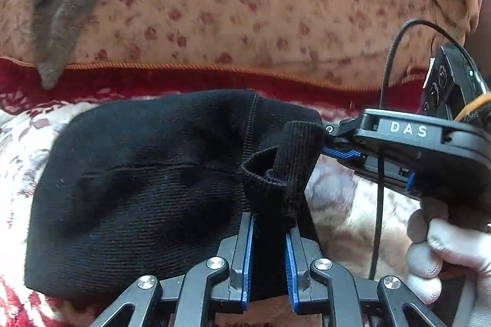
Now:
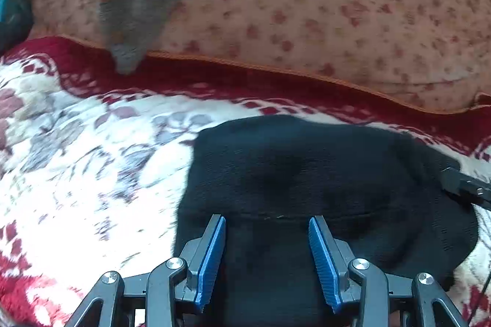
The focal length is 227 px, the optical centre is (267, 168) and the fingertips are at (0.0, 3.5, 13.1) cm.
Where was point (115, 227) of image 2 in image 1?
[17, 217]
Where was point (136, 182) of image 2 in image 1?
[33, 181]
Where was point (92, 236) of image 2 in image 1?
[4, 225]
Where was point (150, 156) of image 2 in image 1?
[45, 158]
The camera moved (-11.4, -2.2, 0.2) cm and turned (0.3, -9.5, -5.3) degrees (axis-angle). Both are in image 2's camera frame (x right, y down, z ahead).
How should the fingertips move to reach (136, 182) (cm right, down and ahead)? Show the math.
In image 1: (33, 181)
Lens distortion: too large to triangulate
Estimated depth ~ 19.3 cm
Right of the camera ~ -12.7 cm
Down from the camera ~ 1.4 cm
Offset = (right, down, depth) - fingertips = (-12.7, 1.4, 19.3) - (0.0, 3.5, 13.1) = (-12.7, -2.1, 6.2) cm
Between the fingers? no
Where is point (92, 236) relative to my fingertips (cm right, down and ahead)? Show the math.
In image 1: (4, 225)
Lens distortion: too large to triangulate
Estimated depth ~ 14.8 cm
Right of the camera ~ -15.3 cm
Down from the camera ~ 5.9 cm
Offset = (right, down, depth) - fingertips = (-15.3, 5.9, 14.8) - (0.0, 3.5, 13.1) = (-15.3, 2.4, 1.7) cm
Between the fingers? no
